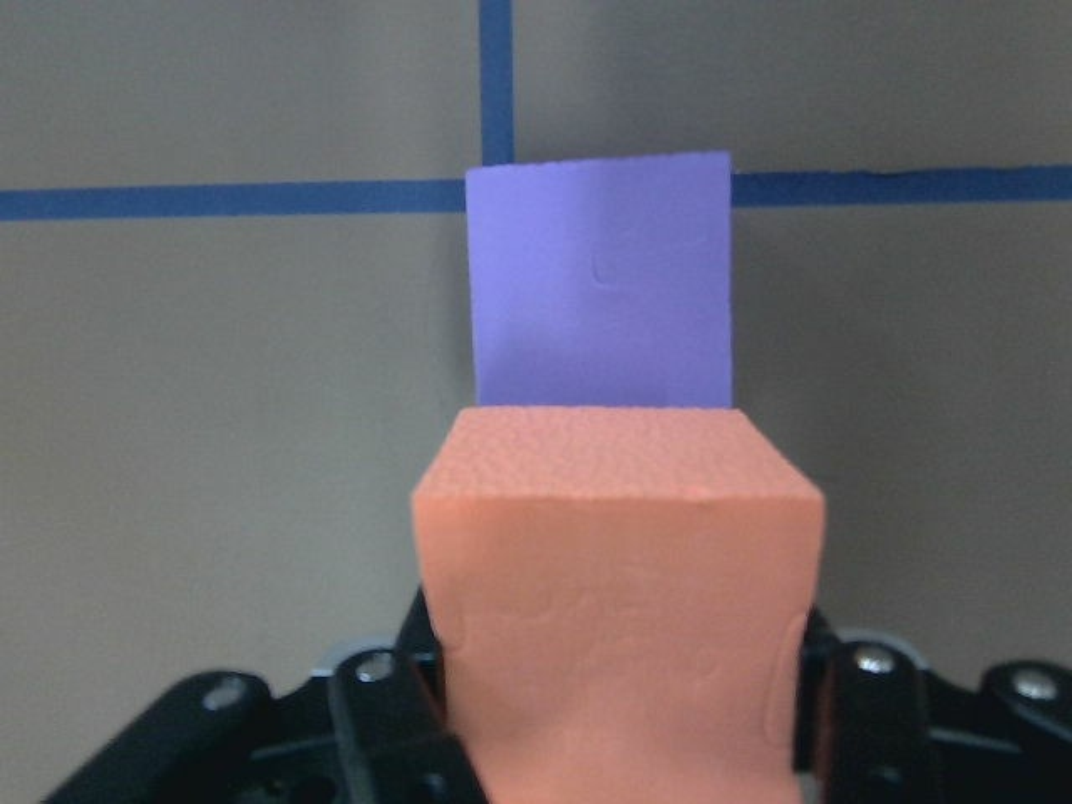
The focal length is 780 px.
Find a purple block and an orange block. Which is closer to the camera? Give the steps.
Purple block: at (602, 275), depth: about 16.9 cm
Orange block: at (620, 602), depth: about 11.8 cm
Compare the depths: 11.8 < 16.9
Closer: orange block
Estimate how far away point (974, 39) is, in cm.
22.1
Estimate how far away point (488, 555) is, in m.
0.117
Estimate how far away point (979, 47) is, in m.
0.221
